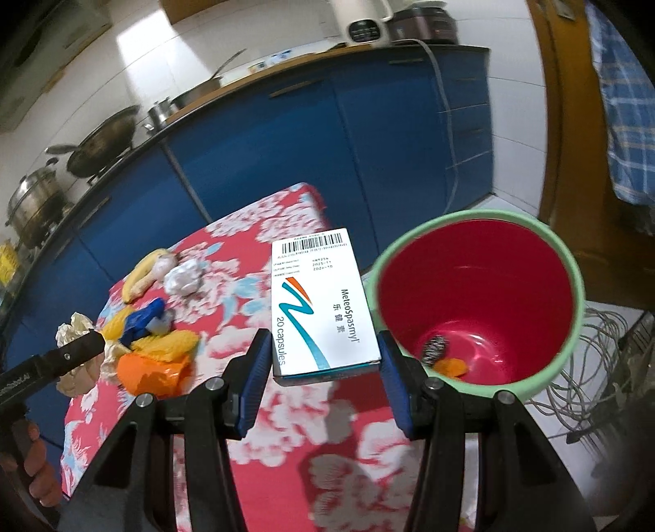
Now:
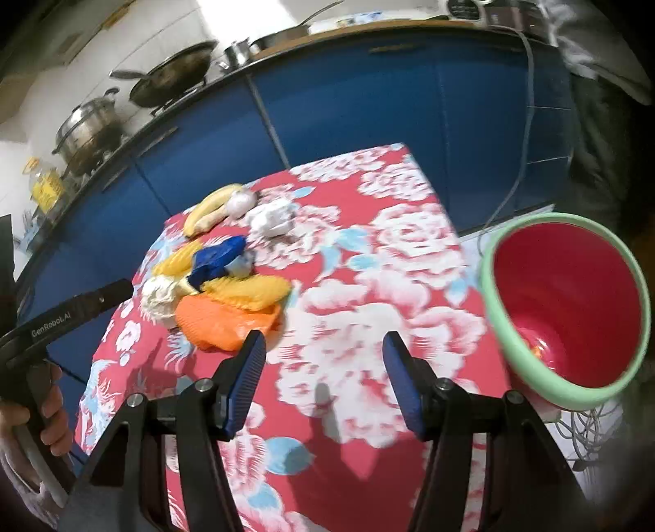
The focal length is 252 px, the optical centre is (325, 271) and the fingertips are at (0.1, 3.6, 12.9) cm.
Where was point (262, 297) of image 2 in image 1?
[171, 349]
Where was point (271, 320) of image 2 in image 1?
[180, 368]
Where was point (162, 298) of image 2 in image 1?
[106, 359]
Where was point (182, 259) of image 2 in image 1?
[117, 324]
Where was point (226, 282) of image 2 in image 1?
[150, 340]
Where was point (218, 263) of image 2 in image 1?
[142, 325]
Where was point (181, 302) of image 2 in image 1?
[119, 361]
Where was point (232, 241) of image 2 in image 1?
[154, 304]
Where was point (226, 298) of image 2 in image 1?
[148, 353]
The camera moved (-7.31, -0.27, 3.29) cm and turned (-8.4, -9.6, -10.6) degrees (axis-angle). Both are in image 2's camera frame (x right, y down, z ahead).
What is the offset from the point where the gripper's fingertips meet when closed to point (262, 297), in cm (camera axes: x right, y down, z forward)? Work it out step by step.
In image 1: (171, 349)
Lens distortion: too large to triangulate
Depth ≈ 21.1 cm
Right of the camera = (x − centre x) × depth / focal length = (262 − 325) × 21.1 / 252 = -5.3 cm
Down from the camera = (y − centre y) × depth / focal length = (297 − 271) × 21.1 / 252 = 2.2 cm
Offset = (right, down, depth) − fingertips = (-5.3, 2.2, 21.1) − (0.1, 3.6, 12.9) = (-5.4, -1.4, 8.2) cm
Between the fingers? no
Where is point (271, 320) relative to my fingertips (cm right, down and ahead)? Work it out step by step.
In image 1: (180, 368)
Lens distortion: too large to triangulate
Depth ≈ 20.4 cm
Right of the camera ≈ -4.5 cm
Down from the camera ≈ 4.1 cm
Offset = (right, down, depth) − fingertips = (-4.5, 4.1, 20.4) − (0.1, 3.6, 12.9) = (-4.6, 0.5, 7.5) cm
Between the fingers? no
